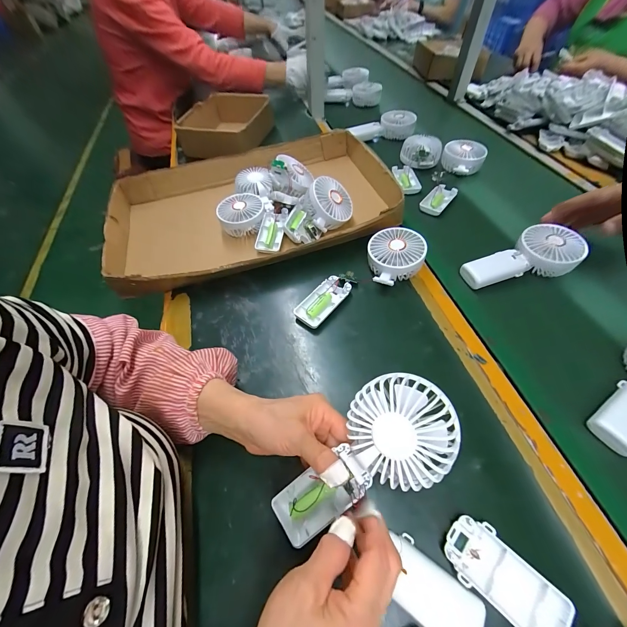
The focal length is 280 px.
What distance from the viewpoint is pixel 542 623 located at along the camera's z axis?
22.6 centimetres

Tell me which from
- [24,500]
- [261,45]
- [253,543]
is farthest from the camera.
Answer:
[261,45]

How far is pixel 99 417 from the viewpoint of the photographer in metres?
0.210

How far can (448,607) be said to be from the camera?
0.769ft

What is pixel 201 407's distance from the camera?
27.3cm

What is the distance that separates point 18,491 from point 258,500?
0.675 ft

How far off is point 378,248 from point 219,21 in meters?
1.353

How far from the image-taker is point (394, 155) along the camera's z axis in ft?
2.622

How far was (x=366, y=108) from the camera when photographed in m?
0.902

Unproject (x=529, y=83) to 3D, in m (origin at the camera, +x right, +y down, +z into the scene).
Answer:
(0.628, -0.670, 0.820)

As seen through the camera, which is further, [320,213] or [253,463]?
[320,213]

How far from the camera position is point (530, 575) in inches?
9.59

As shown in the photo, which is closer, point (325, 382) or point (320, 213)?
point (325, 382)

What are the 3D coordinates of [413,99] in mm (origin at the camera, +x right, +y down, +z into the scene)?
(360, -770, 1016)

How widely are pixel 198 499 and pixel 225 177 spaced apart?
60.6 centimetres

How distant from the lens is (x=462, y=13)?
5.001 feet

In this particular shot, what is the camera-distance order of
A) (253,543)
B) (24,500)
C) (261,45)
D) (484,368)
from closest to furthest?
(24,500), (253,543), (484,368), (261,45)

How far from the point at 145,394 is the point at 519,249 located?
1.828 feet

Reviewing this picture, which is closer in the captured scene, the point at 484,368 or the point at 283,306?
the point at 484,368

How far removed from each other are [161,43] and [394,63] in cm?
79.5

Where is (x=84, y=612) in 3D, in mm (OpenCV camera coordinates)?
(-119, 155, 147)

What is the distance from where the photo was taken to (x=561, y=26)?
1.103m

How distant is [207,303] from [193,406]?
218 mm
